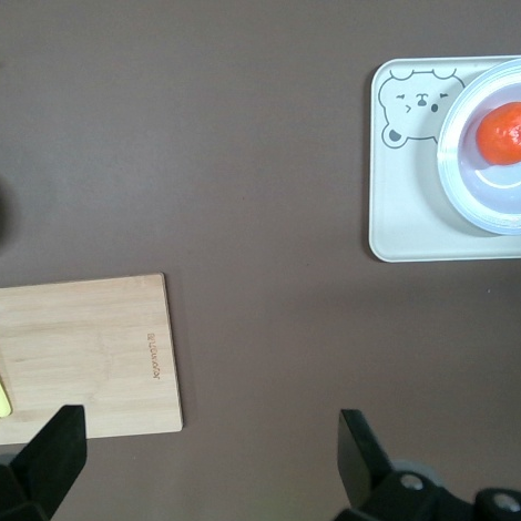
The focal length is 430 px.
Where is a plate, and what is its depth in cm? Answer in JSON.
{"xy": [458, 179], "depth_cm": 58.3}
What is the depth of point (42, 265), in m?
0.61
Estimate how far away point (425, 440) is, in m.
0.65
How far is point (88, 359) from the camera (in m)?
0.62
